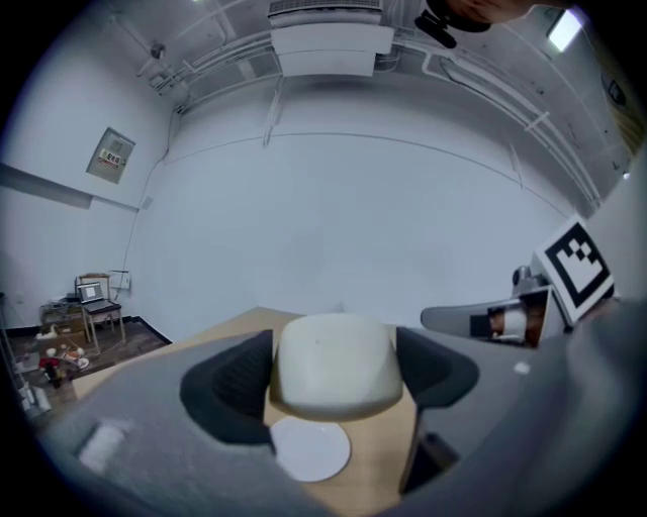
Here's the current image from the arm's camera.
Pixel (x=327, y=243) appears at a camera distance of 907 mm.
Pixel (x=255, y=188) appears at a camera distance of 956 mm.
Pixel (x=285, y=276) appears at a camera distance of 913 mm.
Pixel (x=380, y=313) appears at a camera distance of 866 mm.
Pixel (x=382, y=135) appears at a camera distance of 925 mm.
